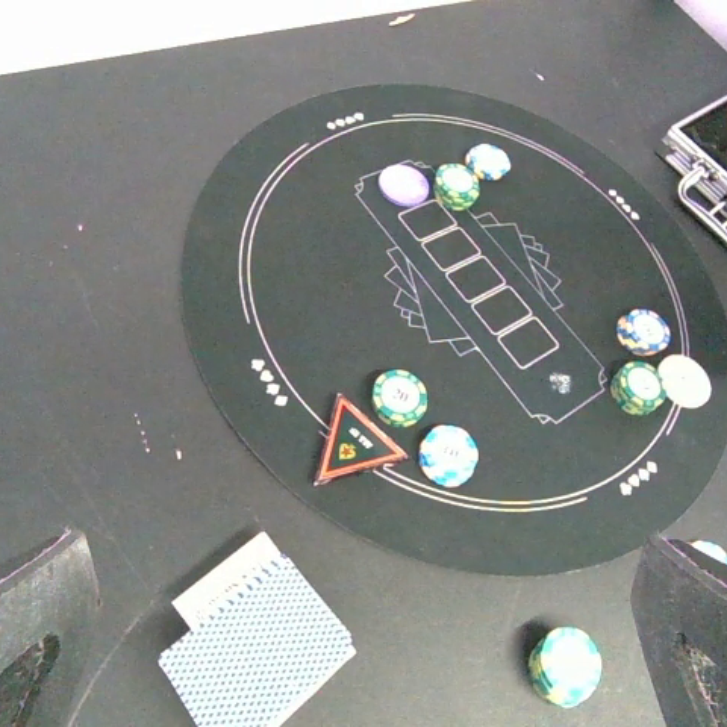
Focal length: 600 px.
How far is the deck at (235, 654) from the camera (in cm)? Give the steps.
Real span ≈ 8.7 cm
Edge pixels: (180, 699), (314, 591)
Span in the image = sqrt((314 - 180)^2 + (699 - 591)^2) = 172 px
Depth = focal length * real span / span in the image = 600 * 8.7 / 172 = 30.3 cm
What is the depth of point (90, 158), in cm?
49.4
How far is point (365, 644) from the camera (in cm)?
36.5
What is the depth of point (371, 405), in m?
0.437
